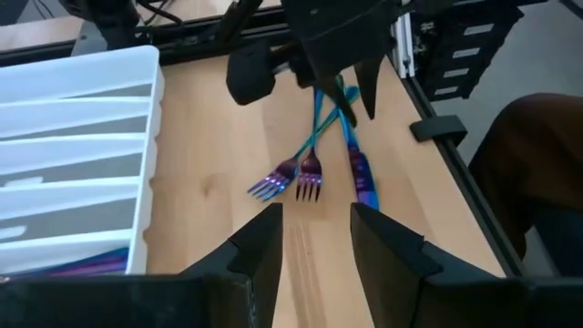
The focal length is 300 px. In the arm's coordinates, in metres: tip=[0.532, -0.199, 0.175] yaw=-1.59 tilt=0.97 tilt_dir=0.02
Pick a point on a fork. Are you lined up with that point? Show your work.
Fork: at (271, 185)
Going straight down, the gripper lands at: (319, 306)
Error right in the picture ≈ -0.045 m
Error up in the picture ≈ 0.118 m
Picture right, in the arm's axes = (cos(yaw), sin(yaw)) = (cos(-1.59), sin(-1.59)) = (-0.019, -1.000)
Picture up, in the arm's axes = (-sin(yaw), cos(yaw)) = (1.000, -0.019)
Move = error right · picture right + error up · picture up = -0.045 · (-0.019, -1.000) + 0.118 · (1.000, -0.019) = (0.119, 0.043) m
Goal = tip + move = (0.532, -0.199) + (0.119, 0.043) = (0.651, -0.156) m
Distance to move = √(0.119² + 0.043²) = 0.127 m
Lined up (within 0.02 m)? 0.127 ≥ 0.02, so no
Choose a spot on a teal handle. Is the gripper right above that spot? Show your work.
Teal handle: at (332, 117)
Going straight down, the gripper lands at: (319, 306)
Error right in the picture ≈ 0.026 m
Error up in the picture ≈ 0.208 m
Picture right, in the arm's axes = (cos(yaw), sin(yaw)) = (cos(-1.59), sin(-1.59)) = (-0.019, -1.000)
Picture up, in the arm's axes = (-sin(yaw), cos(yaw)) = (1.000, -0.019)
Move = error right · picture right + error up · picture up = 0.026 · (-0.019, -1.000) + 0.208 · (1.000, -0.019) = (0.208, -0.030) m
Goal = tip + move = (0.532, -0.199) + (0.208, -0.030) = (0.740, -0.229) m
Distance to move = √(0.208² + (-0.030)²) = 0.210 m
Lined up (within 0.02 m)? 0.210 ≥ 0.02, so no
